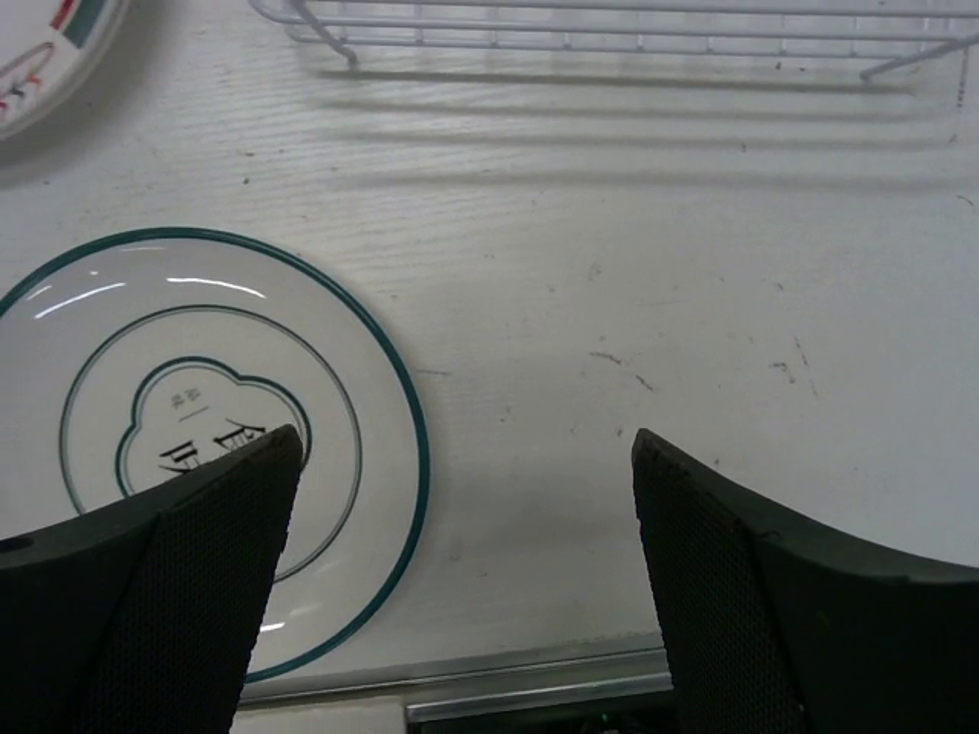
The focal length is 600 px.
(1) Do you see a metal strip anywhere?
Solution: Yes.
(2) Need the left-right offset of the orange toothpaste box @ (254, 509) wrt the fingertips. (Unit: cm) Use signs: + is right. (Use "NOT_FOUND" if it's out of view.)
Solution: NOT_FOUND
